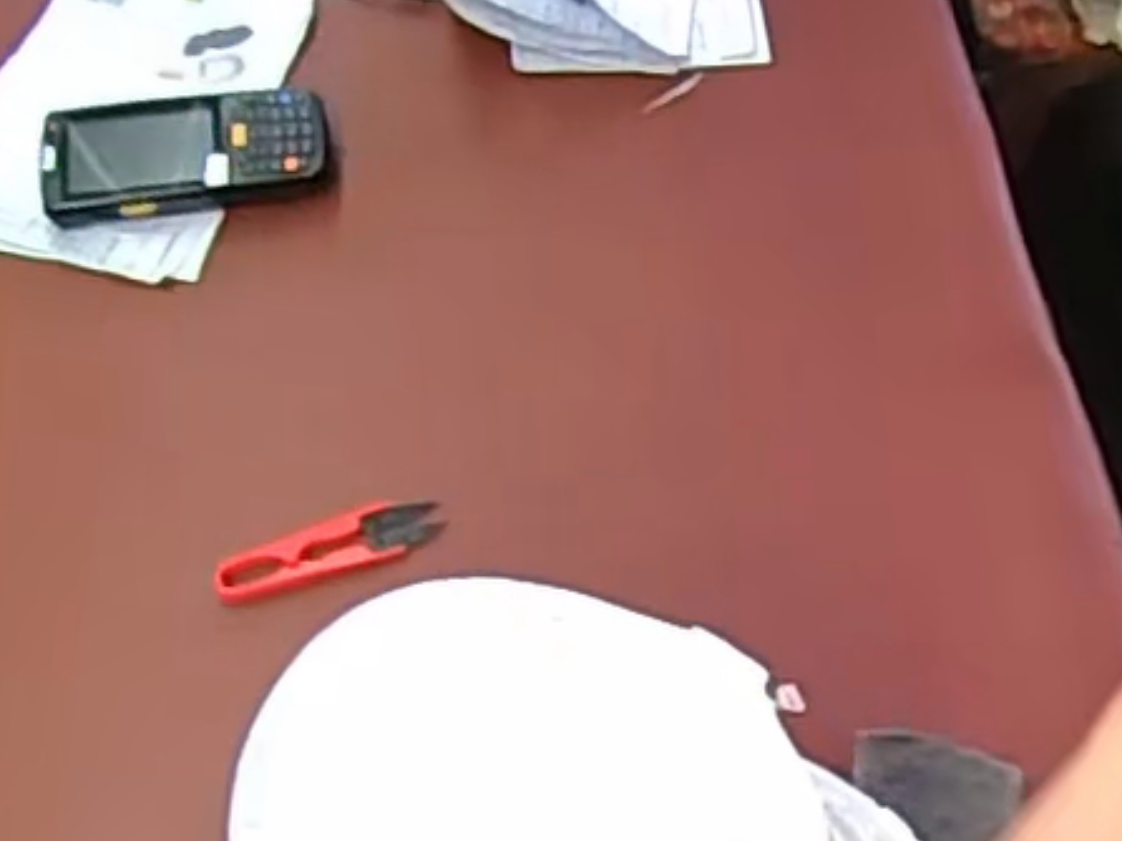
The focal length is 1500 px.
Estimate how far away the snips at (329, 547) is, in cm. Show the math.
Endpoints: (213, 585), (443, 515)
Actual size ~ 10.8 cm
Size in the image = sqrt((443 - 213)**2 + (585 - 515)**2) = 240 px
Distance = focal length * actual size / size in the image = 1500 * 10.8 / 240 = 67.5 cm
